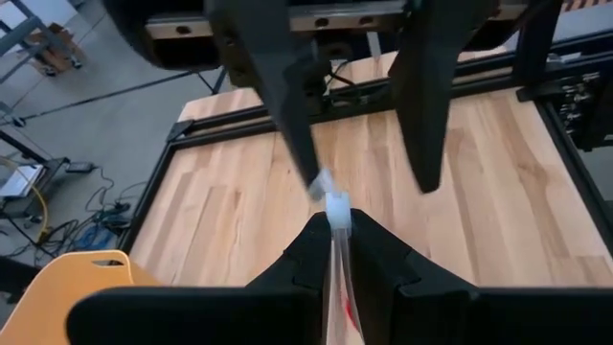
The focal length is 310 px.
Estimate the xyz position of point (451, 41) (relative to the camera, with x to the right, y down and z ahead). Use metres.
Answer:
(0.055, -0.052, 0.119)

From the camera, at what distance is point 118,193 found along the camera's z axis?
7.253ft

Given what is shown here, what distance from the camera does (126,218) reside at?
61.5cm

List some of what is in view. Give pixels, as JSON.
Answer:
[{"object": "clear bag", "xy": [335, 205]}]

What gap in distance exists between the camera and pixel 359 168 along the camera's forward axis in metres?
0.531

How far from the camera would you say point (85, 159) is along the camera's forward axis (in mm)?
2650

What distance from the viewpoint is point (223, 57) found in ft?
0.428

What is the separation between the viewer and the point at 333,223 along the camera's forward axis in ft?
0.317

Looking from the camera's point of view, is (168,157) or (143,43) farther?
(168,157)

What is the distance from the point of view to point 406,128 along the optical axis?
138 mm

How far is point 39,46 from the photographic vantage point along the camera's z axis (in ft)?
11.579

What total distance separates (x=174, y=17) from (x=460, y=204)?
421 millimetres

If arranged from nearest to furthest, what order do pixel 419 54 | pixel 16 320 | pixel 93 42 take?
pixel 419 54, pixel 16 320, pixel 93 42

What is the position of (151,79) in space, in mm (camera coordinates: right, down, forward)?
(-1628, -1000, 3194)

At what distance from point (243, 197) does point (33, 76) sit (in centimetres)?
487.2

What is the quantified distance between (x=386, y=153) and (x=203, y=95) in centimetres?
244.5

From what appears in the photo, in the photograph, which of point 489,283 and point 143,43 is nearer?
point 143,43

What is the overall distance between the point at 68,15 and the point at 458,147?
5655 millimetres
